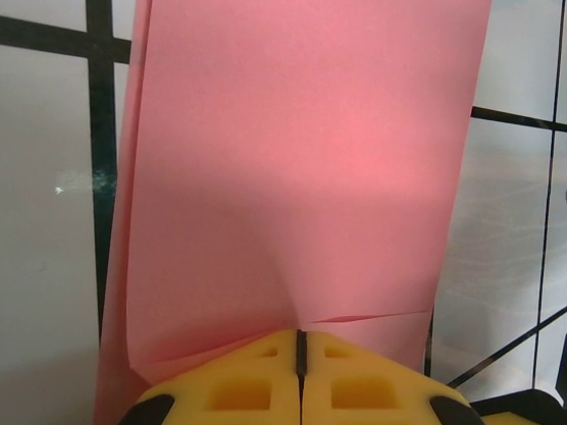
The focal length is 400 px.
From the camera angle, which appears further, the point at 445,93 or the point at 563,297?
the point at 563,297

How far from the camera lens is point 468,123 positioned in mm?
136

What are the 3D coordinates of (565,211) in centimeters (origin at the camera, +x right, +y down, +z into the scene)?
(14.9, -0.1, 20.7)

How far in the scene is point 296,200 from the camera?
0.304ft

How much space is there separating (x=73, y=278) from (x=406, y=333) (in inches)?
3.82

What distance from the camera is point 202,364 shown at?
0.081 metres

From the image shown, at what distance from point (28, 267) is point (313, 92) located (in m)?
0.066

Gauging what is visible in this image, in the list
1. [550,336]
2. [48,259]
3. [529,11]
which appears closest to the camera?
[48,259]

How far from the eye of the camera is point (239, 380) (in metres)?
0.072

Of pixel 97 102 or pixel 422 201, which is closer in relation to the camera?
pixel 97 102

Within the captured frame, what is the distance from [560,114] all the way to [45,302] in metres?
0.220

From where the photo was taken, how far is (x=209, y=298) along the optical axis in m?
0.081

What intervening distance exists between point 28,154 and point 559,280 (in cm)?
24.3

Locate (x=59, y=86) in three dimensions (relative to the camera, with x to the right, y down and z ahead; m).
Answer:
(-0.034, -0.019, 0.062)

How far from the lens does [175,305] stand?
0.077 meters

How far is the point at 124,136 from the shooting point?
69mm

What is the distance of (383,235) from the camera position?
114 mm

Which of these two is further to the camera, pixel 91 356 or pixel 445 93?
pixel 445 93

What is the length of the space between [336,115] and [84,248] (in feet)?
0.204

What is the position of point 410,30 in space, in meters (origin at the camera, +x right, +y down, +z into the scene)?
(0.036, -0.052, 0.111)

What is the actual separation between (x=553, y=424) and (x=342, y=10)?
0.386 feet

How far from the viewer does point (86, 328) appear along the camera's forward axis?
0.068 metres

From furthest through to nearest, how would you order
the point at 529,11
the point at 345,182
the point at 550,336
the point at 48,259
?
the point at 550,336, the point at 529,11, the point at 345,182, the point at 48,259
